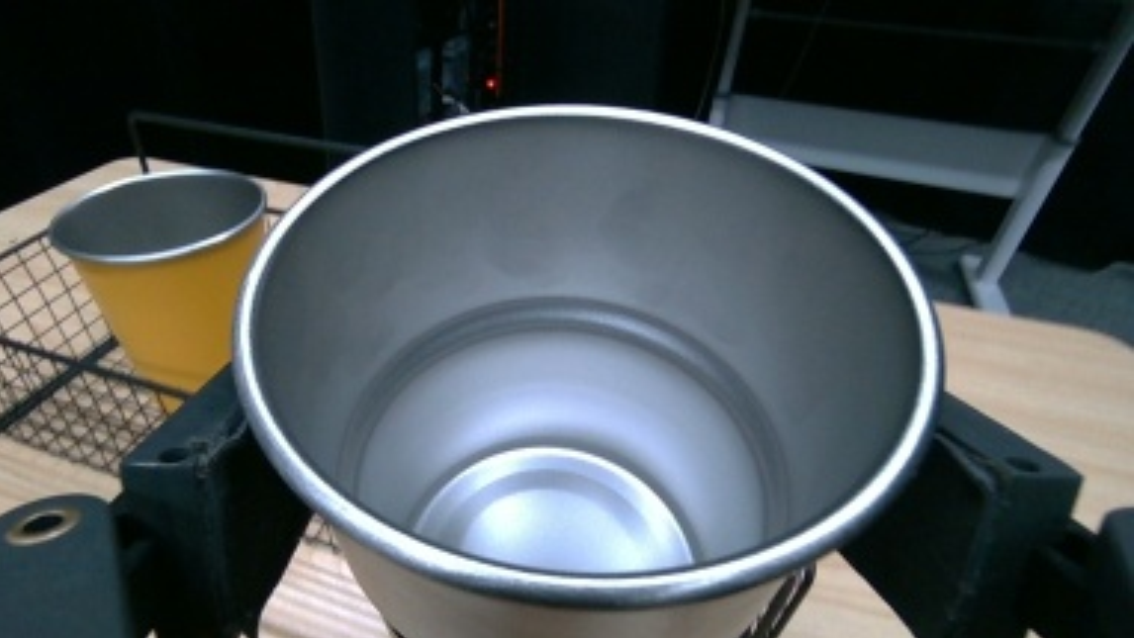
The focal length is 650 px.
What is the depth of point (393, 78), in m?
1.392
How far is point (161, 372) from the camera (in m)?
0.281
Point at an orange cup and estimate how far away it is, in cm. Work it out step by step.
Pixel: (170, 268)
Edges: (103, 317), (266, 208)
Size in pixels = sqrt((266 - 103)**2 + (317 - 208)**2) = 196 px
True size ~ 7.9 cm
Distance from the camera = focal length * true size / size in pixels = 650 * 7.9 / 196 = 26.2 cm
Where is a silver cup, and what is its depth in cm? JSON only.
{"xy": [589, 402], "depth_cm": 12.2}
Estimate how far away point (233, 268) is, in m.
0.264
